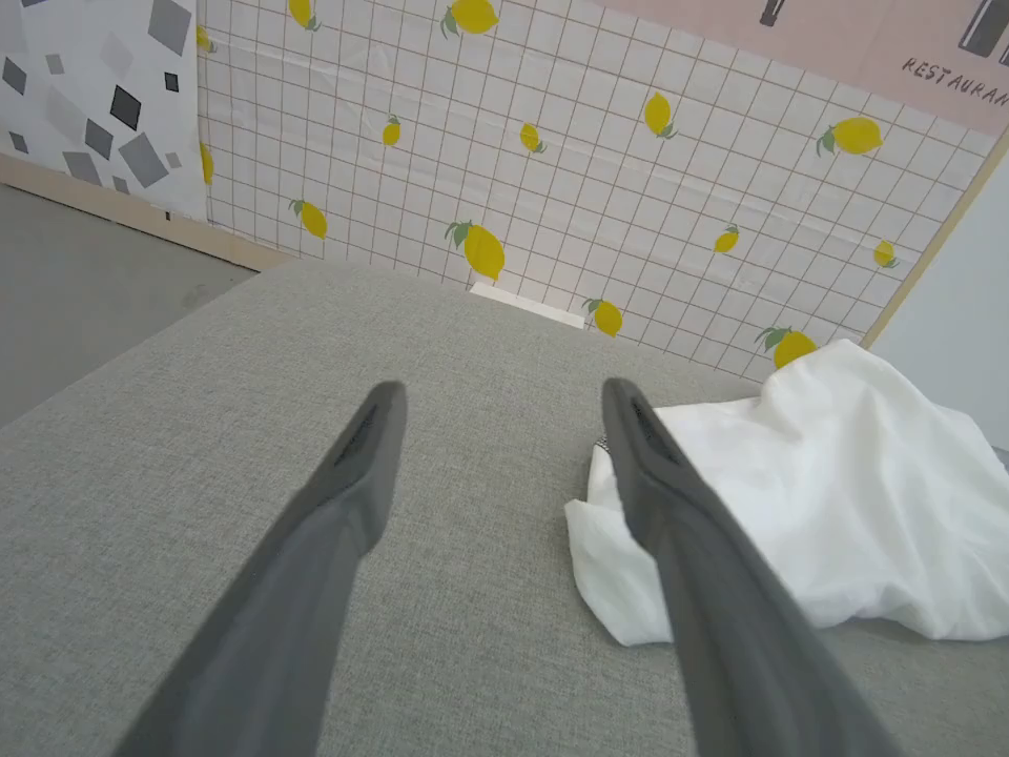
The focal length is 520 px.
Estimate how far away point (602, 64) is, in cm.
77.1
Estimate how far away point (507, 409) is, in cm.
32.2
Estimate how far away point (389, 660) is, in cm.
18.3
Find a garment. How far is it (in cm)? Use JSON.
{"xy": [899, 532], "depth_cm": 24.6}
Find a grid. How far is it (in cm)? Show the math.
Location: (609, 208)
Opposite edges: (202, 63), (917, 257)
Span in the image = √((917 − 202)² + (257 − 63)²) = 741 px
Physical span ≈ 124.8 cm
Depth = focal length × physical span ÷ span in the image = 520 × 124.8 ÷ 741 = 87.6 cm
